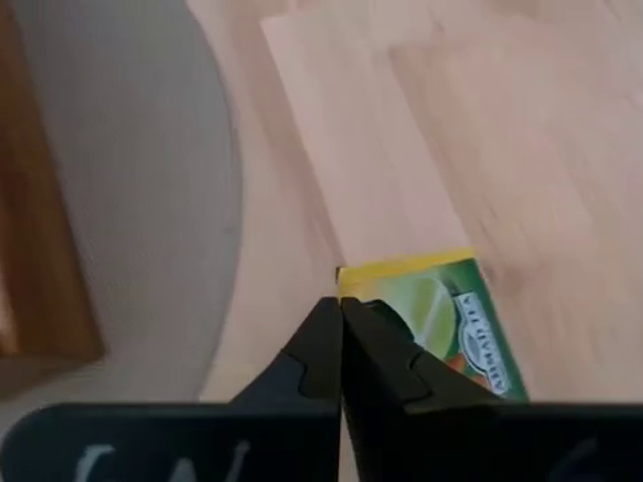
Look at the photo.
Which is the more distant of the yellow sachet seen at (445, 334) and the spot at (481, 76)?
spot at (481, 76)
Which lies at a shorter distance from the camera: the spot at (382, 394) or the spot at (322, 97)?
spot at (382, 394)
How much distance separates the camera from the spot at (544, 178) in cm? Digits only.
16.9
Estimate, in the real 3D scene, the distance from the yellow sachet seen at (445, 334) to the spot at (481, 76). Report lengths in cm. Digits only.
10.8
